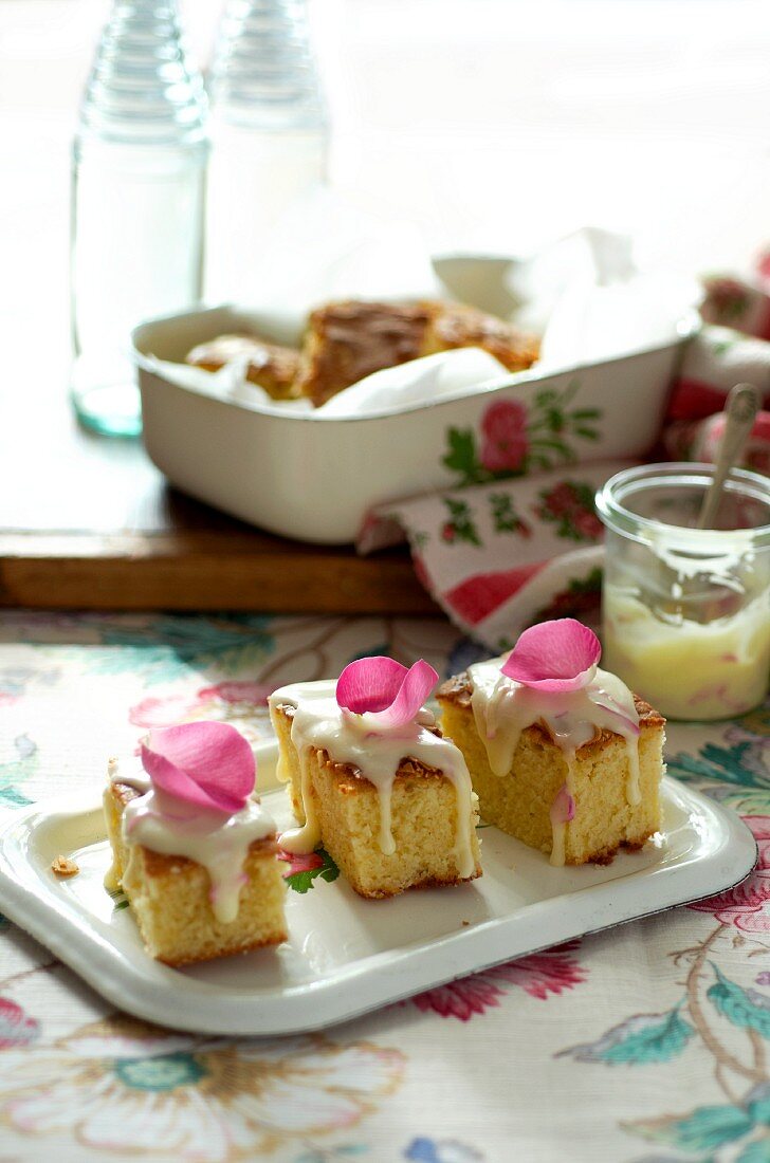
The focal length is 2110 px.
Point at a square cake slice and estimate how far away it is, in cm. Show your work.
Position in the image: (552, 774)
Endpoints: (443, 730), (660, 815)
Span in the image = √((660 - 443)² + (815 - 730)²) = 233 px
True span ≈ 7.7 cm
Depth = focal length × true span / span in the image = 2110 × 7.7 / 233 = 69.7 cm
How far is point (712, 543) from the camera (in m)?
0.779
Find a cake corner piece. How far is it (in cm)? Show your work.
Position in the image: (189, 883)
Endpoints: (104, 801), (280, 941)
Span in the image = √((280 - 104)² + (941 - 801)²) = 225 px
True span ≈ 6.8 cm
Depth = focal length × true span / span in the image = 2110 × 6.8 / 225 = 63.8 cm
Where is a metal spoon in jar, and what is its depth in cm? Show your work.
Position in the image: (730, 446)
Endpoints: (702, 528), (750, 384)
Span in the image = √((750 - 702)² + (528 - 384)²) = 152 px
True span ≈ 5.9 cm
Depth = focal length × true span / span in the image = 2110 × 5.9 / 152 = 81.9 cm
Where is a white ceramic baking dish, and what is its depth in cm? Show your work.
Position in the image: (381, 445)
Endpoints: (148, 441), (660, 418)
Span in the image = √((660 - 148)² + (441 - 418)²) = 513 px
True span ≈ 21.2 cm
Depth = focal length × true span / span in the image = 2110 × 21.2 / 513 = 87.2 cm
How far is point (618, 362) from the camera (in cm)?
89.7
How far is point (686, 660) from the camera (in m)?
0.792
